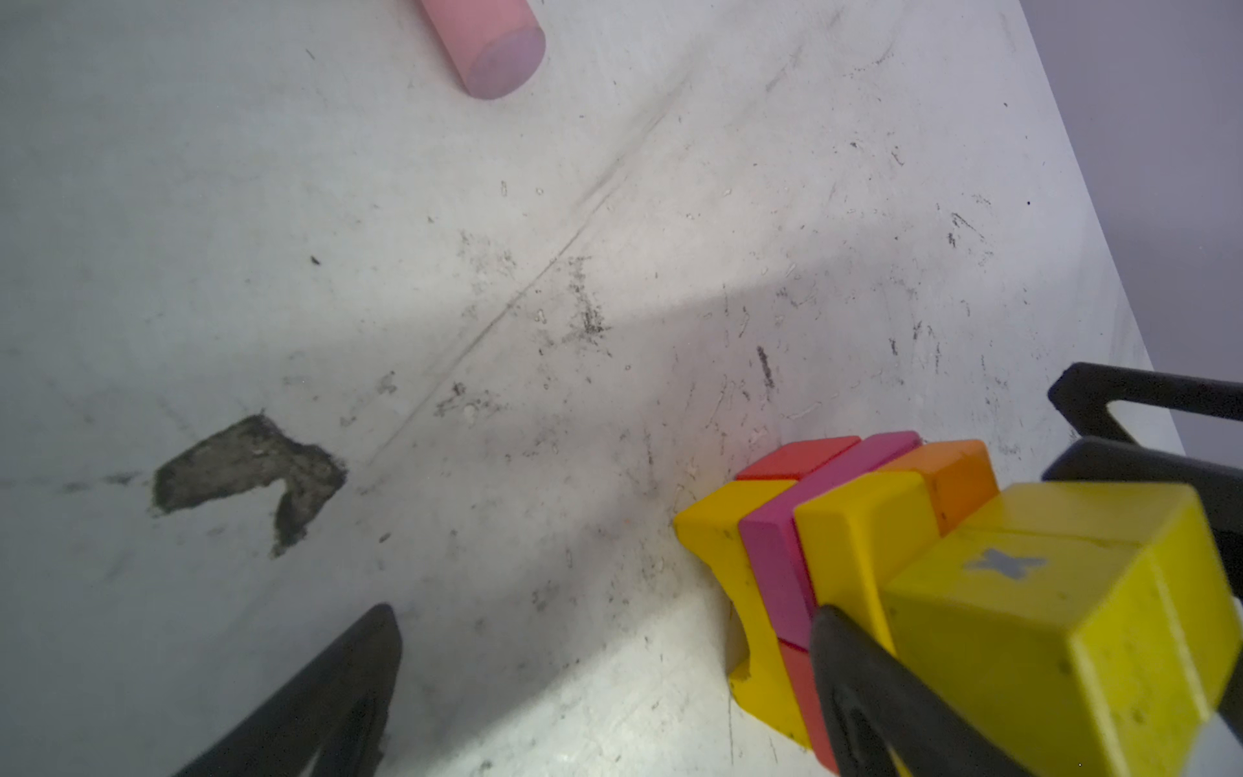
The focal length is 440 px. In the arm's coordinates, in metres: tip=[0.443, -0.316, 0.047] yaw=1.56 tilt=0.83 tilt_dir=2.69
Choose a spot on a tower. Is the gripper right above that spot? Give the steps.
Tower: at (874, 538)
Going straight down, the gripper lands at: (564, 611)
Gap right in the image ≈ 0.046 m
Gap up in the image ≈ 0.019 m
Image right, in the arm's axes = (cos(yaw), sin(yaw)) = (cos(1.56), sin(1.56)) = (0.011, 1.000)
Image up, in the arm's axes = (-sin(yaw), cos(yaw)) = (-1.000, 0.011)
Move = gap right * image right + gap up * image up = 0.046 * (0.011, 1.000) + 0.019 * (-1.000, 0.011) = (-0.018, 0.046) m
Target = tip + move = (0.443, -0.316) + (-0.018, 0.046) = (0.425, -0.270) m
Distance to move = sqrt((-0.018)^2 + 0.046^2) = 0.049 m
Lined up (within 0.02 m)? 0.049 >= 0.02, so no
